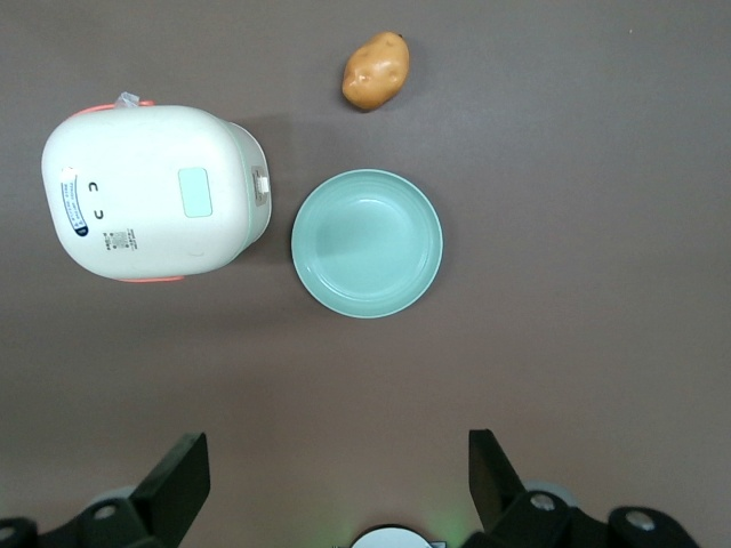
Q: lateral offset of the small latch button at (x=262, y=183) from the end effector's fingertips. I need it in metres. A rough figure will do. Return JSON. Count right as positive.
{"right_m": -0.12}
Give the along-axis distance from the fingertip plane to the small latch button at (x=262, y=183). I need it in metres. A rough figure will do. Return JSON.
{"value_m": 0.36}
